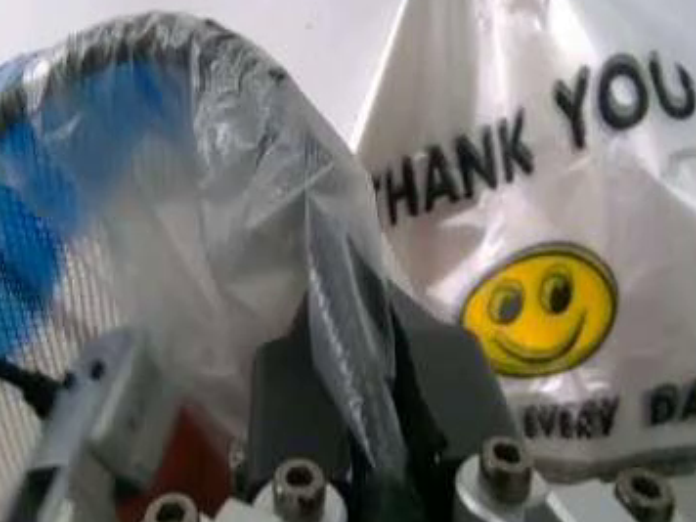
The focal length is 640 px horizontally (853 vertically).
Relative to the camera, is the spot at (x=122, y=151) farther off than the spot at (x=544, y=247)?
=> nope
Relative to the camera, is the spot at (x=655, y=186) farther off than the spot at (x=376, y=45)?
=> nope
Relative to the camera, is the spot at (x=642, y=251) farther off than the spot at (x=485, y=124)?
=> nope
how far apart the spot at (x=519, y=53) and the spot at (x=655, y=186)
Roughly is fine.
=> about 11 centimeters
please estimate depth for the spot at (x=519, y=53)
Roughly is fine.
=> about 43 centimeters
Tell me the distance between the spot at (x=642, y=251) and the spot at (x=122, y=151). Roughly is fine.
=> about 31 centimeters
